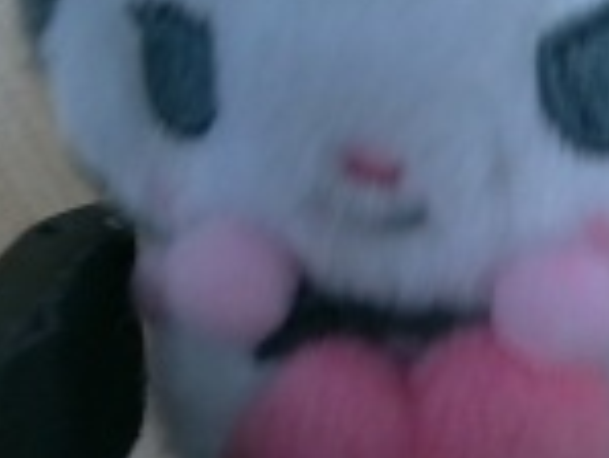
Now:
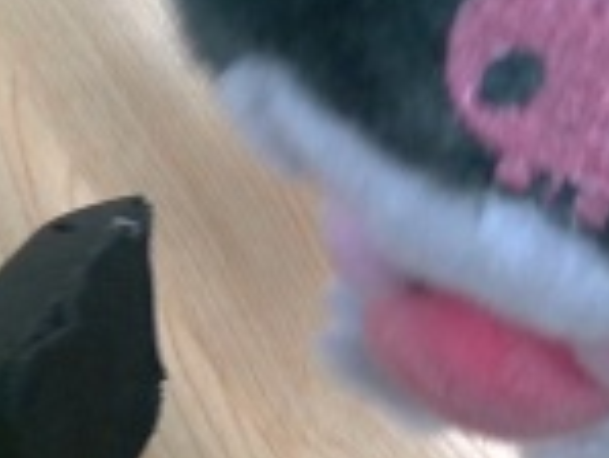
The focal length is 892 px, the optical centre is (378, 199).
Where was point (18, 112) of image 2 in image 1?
out of view
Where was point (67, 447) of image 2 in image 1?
on the gripper
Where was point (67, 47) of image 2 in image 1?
out of view
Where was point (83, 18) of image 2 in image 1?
out of view
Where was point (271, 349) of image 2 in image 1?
out of view
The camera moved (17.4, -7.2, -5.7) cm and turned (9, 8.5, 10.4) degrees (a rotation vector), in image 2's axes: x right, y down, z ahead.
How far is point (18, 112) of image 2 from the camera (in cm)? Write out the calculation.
Match in image 1: out of view, so can't triangulate
Depth by eye ≈ 18.6 cm
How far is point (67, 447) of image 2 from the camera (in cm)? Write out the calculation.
Match in image 1: it moves with the camera, so can't triangulate
Depth by eye ≈ 7.6 cm
